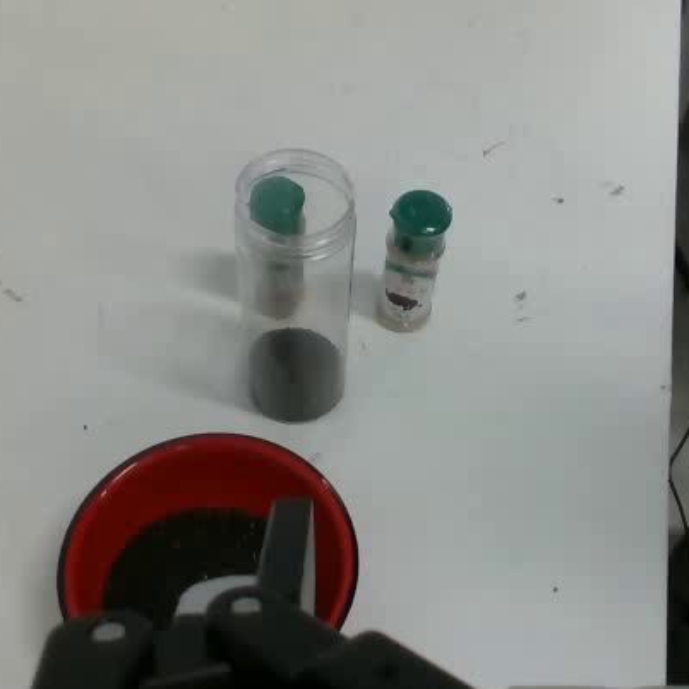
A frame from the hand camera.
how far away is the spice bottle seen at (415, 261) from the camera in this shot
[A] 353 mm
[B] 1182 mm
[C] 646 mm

[C] 646 mm

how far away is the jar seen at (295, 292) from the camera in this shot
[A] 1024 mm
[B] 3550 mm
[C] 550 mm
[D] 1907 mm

[C] 550 mm

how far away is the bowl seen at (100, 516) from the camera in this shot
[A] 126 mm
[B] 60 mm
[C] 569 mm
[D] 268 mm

[C] 569 mm

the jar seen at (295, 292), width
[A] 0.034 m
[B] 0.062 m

[B] 0.062 m

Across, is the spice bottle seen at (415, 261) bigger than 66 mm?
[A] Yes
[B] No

[B] No

